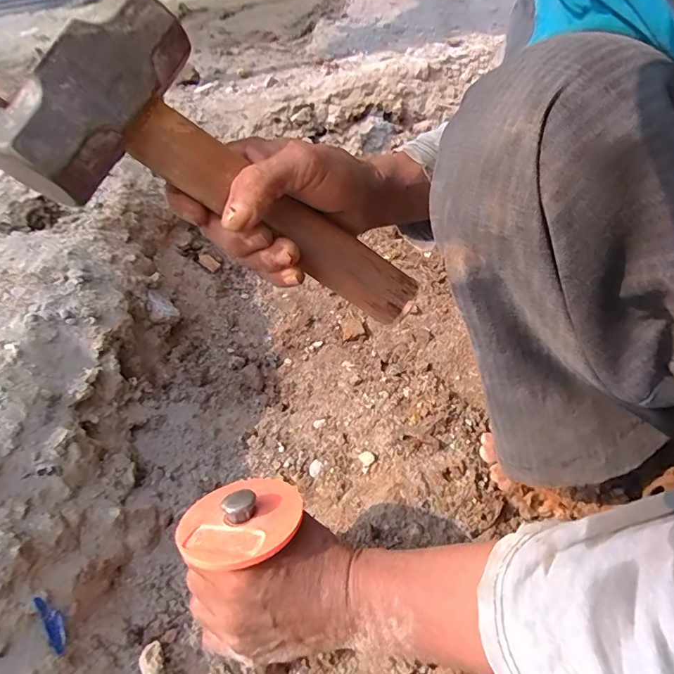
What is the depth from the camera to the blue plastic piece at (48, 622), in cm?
28.5
